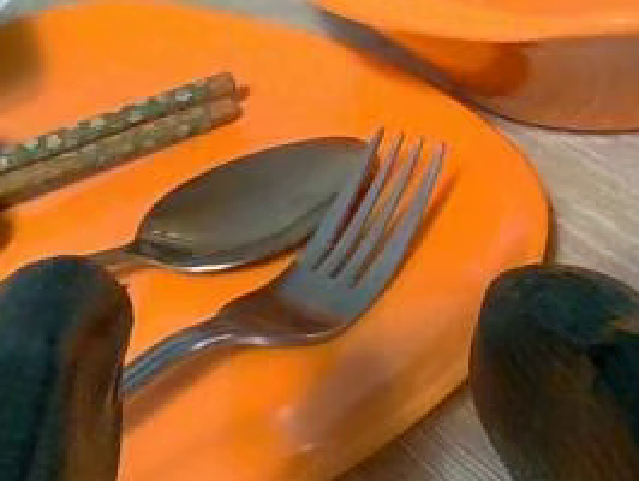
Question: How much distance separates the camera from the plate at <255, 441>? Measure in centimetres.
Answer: 16.8 centimetres.

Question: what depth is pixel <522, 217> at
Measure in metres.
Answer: 0.205 metres.

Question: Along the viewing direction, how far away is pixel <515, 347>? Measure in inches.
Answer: 3.7 inches.

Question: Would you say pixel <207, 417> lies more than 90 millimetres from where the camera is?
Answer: Yes.

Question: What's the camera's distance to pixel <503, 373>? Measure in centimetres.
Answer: 9.8 centimetres.

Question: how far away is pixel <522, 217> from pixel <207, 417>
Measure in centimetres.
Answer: 7.8 centimetres.

